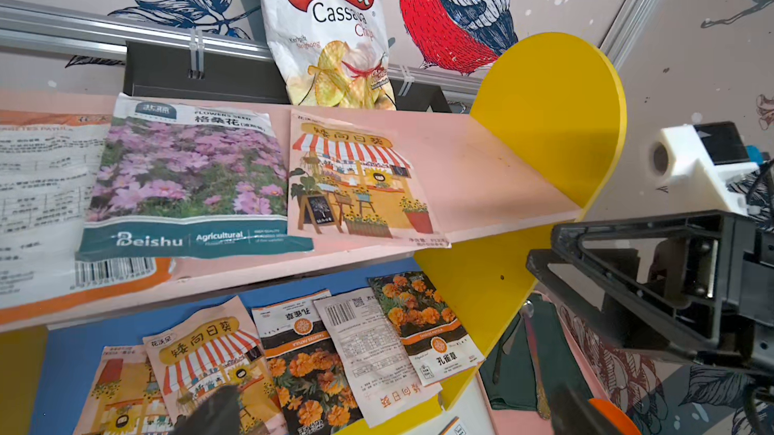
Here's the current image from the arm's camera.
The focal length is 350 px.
Question: Up or down, in the image from the gripper's camera, to point the fingers at the blue board located at column 61, row 407?
Answer: down

Question: Estimate how much forward motion is left before the fingertips draw level with the blue board located at column 61, row 407.
Answer: approximately 15.3 cm

Question: Tell me the sideways distance I'd have to cover to line up with the blue board located at column 61, row 407.
Answer: left by 32.1 cm

